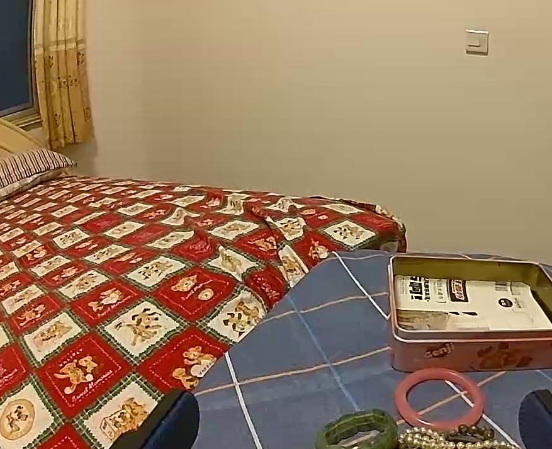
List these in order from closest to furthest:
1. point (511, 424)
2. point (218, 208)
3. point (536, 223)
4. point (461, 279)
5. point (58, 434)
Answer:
point (511, 424), point (58, 434), point (461, 279), point (218, 208), point (536, 223)

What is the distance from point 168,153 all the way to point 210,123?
416mm

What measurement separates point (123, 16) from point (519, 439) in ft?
8.654

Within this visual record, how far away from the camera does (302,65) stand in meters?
1.659

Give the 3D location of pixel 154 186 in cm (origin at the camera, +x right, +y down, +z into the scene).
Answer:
(-37.8, -12.3, 115.9)

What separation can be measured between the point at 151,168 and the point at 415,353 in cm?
239.2

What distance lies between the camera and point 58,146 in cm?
191.1

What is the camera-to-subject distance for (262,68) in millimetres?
1777

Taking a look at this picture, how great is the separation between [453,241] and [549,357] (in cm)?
132.9

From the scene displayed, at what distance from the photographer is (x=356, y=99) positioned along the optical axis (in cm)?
157.2

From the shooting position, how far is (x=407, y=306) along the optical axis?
41.8cm

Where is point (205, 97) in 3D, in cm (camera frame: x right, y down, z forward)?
(-40.3, -69.3, 202.1)

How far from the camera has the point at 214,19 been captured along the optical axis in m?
1.843

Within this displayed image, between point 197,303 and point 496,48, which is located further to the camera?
point 496,48

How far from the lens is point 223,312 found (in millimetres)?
463

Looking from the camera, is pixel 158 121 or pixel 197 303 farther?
pixel 158 121

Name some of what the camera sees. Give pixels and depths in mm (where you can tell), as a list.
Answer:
- bed [39, 319]: 461 mm
- pink bangle [438, 397]

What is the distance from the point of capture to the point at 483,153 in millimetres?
1338
